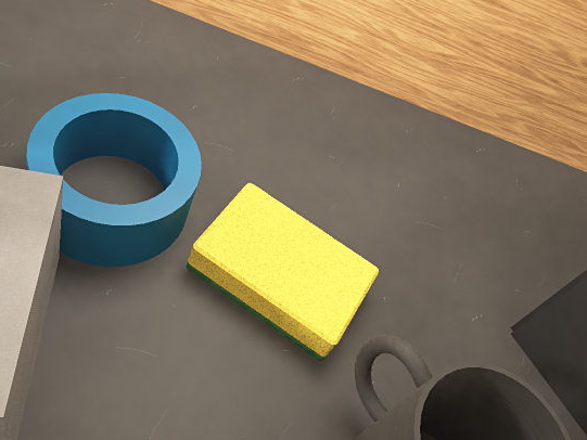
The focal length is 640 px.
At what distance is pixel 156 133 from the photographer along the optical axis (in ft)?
1.403

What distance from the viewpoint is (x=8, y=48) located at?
48.2 centimetres

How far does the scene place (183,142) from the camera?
42.0 cm

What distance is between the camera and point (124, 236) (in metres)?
0.381

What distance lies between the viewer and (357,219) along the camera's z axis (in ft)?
1.618

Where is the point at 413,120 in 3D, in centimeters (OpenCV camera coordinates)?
(10.8, -9.0, 58.0)

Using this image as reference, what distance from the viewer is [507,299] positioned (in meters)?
0.494

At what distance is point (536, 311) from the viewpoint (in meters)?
0.455

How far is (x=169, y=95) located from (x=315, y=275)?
19.6 centimetres

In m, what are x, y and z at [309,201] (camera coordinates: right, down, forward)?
(0.012, -0.015, 0.489)

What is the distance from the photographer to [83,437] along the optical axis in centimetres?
34.7

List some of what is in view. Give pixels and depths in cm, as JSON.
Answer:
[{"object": "sponge", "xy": [282, 270], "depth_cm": 41.1}]
